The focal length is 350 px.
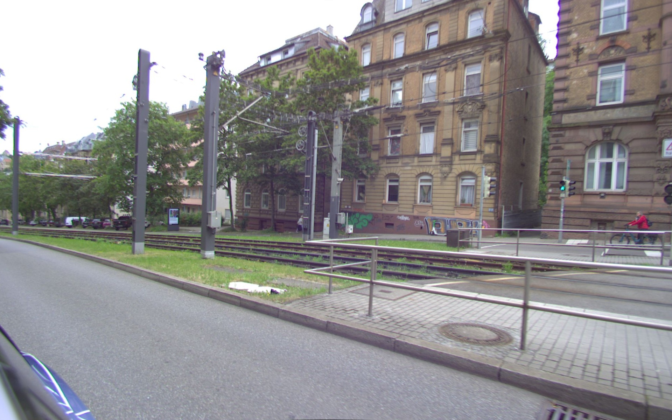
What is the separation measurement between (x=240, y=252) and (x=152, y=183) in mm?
29217

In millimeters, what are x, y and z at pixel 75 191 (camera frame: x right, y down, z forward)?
(-41510, -2674, 56680)

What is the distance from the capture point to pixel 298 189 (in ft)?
94.3

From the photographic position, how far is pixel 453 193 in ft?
77.4

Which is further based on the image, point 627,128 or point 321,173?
point 321,173

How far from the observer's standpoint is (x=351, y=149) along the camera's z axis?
22823 millimetres

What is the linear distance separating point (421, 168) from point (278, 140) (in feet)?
38.0

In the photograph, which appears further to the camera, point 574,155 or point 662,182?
point 574,155

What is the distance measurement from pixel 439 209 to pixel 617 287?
58.4 ft

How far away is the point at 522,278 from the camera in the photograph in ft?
24.6

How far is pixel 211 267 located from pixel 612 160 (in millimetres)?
20653

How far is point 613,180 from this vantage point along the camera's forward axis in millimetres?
18493

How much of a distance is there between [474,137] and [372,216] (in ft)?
30.4

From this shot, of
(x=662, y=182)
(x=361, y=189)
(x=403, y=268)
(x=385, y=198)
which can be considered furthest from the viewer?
(x=361, y=189)

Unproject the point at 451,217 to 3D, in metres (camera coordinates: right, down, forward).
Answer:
(8.14, 0.57, 23.63)

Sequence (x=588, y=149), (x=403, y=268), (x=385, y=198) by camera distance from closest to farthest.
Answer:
1. (x=403, y=268)
2. (x=588, y=149)
3. (x=385, y=198)

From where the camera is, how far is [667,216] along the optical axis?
55.0ft

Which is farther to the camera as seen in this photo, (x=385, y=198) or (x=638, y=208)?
(x=385, y=198)

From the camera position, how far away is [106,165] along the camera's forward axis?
132 ft

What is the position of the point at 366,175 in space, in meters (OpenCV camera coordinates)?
(2.55, -2.29, 24.98)

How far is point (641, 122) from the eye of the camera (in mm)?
17532

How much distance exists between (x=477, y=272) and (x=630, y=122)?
1588 cm

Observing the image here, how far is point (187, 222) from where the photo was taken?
156 ft
